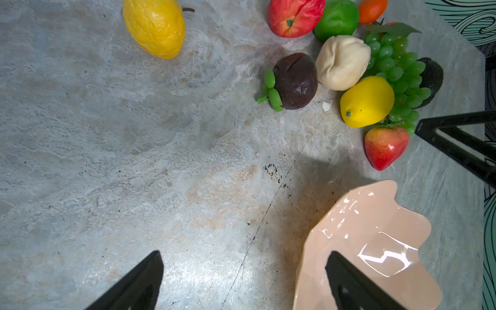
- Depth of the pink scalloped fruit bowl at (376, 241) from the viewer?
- 27.5cm
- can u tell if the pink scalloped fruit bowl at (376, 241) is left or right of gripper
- Right
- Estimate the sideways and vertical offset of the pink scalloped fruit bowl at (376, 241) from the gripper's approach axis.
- Right by 21.2cm and down by 14.5cm
